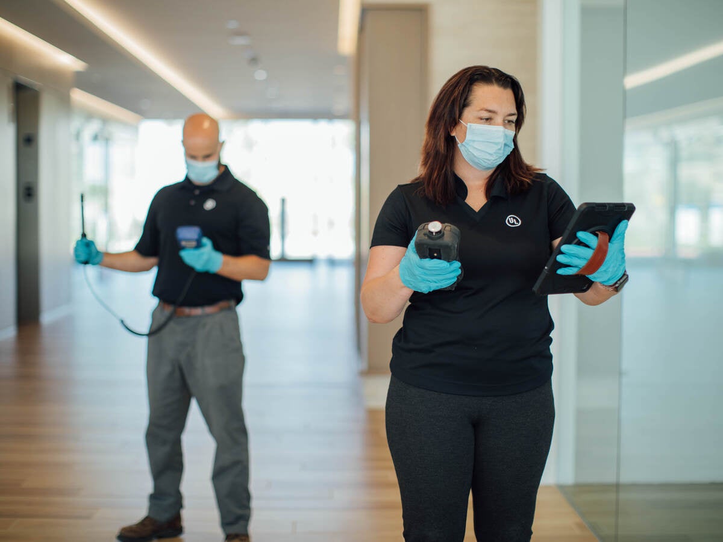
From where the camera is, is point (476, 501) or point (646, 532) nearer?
point (476, 501)

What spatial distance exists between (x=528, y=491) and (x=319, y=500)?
1.71 metres

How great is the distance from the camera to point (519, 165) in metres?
1.58

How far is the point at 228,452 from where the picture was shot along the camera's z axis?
250 centimetres

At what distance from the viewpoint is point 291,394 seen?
4855 mm

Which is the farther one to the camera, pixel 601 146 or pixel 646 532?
pixel 601 146

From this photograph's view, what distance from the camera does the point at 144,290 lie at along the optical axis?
10.4 m

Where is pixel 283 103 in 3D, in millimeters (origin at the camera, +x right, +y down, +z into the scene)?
(-1428, -3060, 13102)

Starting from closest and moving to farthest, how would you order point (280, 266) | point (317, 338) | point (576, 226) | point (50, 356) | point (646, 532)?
point (576, 226) < point (646, 532) < point (50, 356) < point (317, 338) < point (280, 266)

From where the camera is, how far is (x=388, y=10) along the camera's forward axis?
4.47 m

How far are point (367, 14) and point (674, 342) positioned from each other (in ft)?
10.3

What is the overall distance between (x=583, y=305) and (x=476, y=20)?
191 cm

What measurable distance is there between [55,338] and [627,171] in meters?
5.72

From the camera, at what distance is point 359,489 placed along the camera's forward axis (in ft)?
10.5

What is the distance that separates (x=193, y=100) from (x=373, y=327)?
8495mm

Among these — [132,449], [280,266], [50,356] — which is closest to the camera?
[132,449]

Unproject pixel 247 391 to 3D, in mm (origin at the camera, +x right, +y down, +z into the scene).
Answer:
(-785, 830, 4945)

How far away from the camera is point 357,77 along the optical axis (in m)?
6.13

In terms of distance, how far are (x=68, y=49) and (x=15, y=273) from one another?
2.41m

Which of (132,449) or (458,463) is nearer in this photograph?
(458,463)

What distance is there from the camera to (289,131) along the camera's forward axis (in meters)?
15.0

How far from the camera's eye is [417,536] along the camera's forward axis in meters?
1.52

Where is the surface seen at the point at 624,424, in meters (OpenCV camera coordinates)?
(0.93, 0.55, 2.54)
